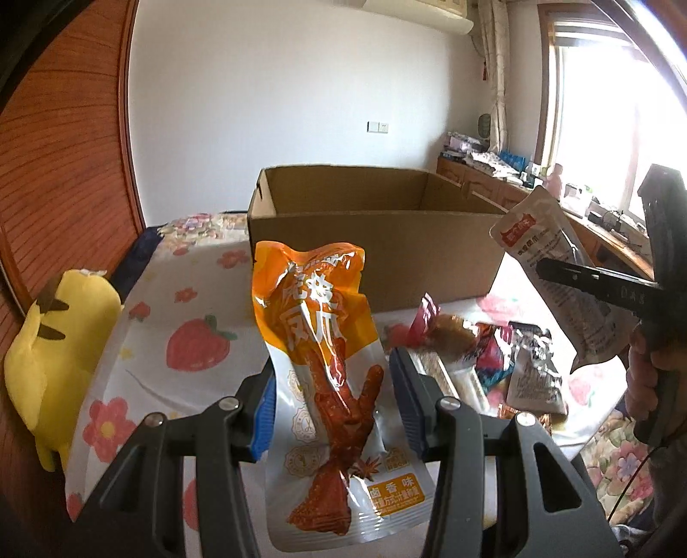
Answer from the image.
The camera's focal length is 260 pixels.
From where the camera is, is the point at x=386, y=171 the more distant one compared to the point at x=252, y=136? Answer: no
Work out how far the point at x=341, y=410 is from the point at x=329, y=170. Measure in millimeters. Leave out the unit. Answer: 393
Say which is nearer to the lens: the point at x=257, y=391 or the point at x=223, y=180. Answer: point at x=257, y=391
